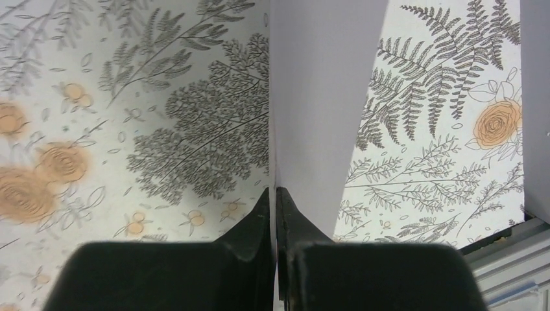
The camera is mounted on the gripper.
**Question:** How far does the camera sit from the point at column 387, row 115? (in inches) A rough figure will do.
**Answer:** 8 inches.

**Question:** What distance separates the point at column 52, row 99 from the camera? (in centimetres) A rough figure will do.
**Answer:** 17 centimetres.

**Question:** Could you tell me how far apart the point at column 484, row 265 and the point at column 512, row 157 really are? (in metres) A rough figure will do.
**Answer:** 0.13 metres.

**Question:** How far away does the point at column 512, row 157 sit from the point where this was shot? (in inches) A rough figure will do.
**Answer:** 10 inches.

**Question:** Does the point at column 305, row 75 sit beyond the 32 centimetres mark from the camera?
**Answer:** Nope.

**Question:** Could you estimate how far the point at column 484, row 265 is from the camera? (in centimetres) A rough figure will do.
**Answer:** 30 centimetres.

